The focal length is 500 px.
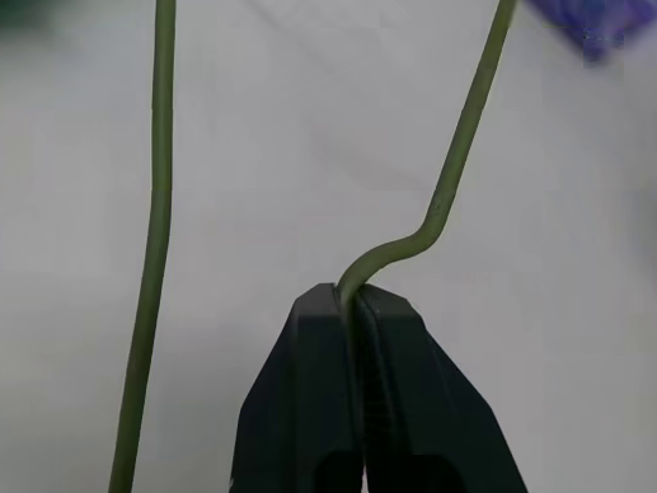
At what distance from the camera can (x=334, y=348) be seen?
0.234 feet

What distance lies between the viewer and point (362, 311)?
0.081 m

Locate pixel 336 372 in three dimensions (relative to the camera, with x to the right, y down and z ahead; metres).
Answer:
(0.001, 0.017, 0.067)

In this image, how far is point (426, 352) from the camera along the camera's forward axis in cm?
7.3

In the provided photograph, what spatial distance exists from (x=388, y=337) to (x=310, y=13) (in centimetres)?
24.7

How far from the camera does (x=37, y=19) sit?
0.171 meters

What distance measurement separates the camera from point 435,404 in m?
0.066

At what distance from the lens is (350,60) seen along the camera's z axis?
27.9 cm

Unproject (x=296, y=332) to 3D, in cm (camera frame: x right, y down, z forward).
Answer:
(-0.5, 1.3, 7.4)

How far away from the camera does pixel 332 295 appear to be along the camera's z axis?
0.279 ft

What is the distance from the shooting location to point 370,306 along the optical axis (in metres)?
0.080
